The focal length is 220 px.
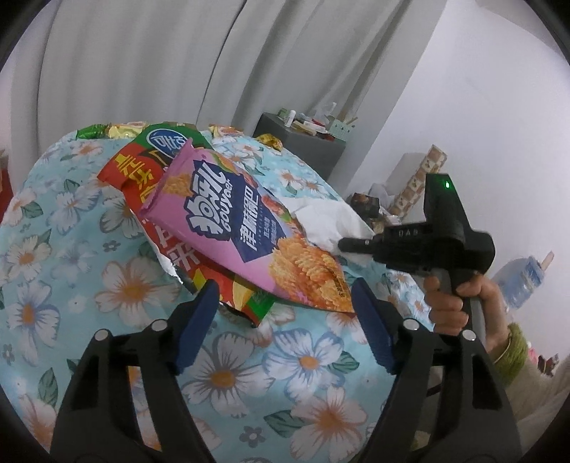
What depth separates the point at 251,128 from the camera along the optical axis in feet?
3.804

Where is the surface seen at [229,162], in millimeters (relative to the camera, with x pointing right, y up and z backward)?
(-58, 64, -212)

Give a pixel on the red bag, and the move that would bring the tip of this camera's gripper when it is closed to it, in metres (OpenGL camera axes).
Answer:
[143, 182], offset (-0.100, 0.065, 0.003)

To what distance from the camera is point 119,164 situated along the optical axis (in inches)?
5.16

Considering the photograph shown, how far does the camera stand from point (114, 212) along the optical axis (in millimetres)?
176

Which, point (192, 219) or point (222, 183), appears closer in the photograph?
point (192, 219)

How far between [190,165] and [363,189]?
177.3cm

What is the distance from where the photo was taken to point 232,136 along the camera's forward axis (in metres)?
0.422

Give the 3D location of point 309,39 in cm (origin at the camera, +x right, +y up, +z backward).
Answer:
(13.4, 107.8, -91.3)

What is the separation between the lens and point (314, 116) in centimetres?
138.1

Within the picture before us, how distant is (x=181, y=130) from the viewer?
20.1 centimetres

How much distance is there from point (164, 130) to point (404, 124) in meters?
1.709

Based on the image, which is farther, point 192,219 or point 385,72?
point 385,72

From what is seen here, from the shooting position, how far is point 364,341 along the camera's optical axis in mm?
190

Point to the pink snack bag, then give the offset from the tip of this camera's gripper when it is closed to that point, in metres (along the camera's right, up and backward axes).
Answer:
(249,228), offset (-0.029, 0.033, -0.046)

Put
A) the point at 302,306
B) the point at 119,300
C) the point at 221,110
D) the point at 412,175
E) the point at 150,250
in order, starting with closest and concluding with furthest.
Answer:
the point at 119,300 < the point at 150,250 < the point at 302,306 < the point at 221,110 < the point at 412,175

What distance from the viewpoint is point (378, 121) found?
1302mm

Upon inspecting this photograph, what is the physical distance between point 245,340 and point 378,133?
1.536 m

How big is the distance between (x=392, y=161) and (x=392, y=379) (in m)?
1.869
